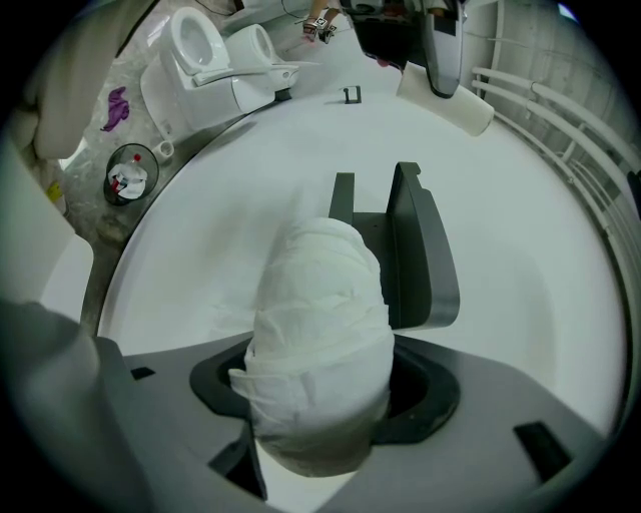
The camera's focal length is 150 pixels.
depth check: the surface at [236, 284] vs the new white paper roll at [321, 352], which is farther
Answer in a sentence. Answer: For the surface at [236, 284] versus the new white paper roll at [321, 352], the deeper object is the surface at [236, 284].
depth check: the surface at [211, 323] vs the surface at [422, 333], which is farther
Answer in a sentence. Answer: For the surface at [211, 323] versus the surface at [422, 333], the deeper object is the surface at [211, 323].
depth check: the surface at [460, 244] vs the surface at [356, 320], which is farther
Answer in a sentence. Answer: For the surface at [460, 244] versus the surface at [356, 320], the deeper object is the surface at [460, 244].
depth check: the surface at [205, 236] vs the surface at [441, 341], which is farther
Answer in a sentence. Answer: For the surface at [205, 236] versus the surface at [441, 341], the deeper object is the surface at [205, 236].
Not the pixel distance, the real one: how far is the surface at [460, 244] from the new white paper roll at [321, 352]? No need to be exact. Answer in a sentence. Answer: The Euclidean distance from the surface at [460, 244] to the new white paper roll at [321, 352] measures 240 millimeters.
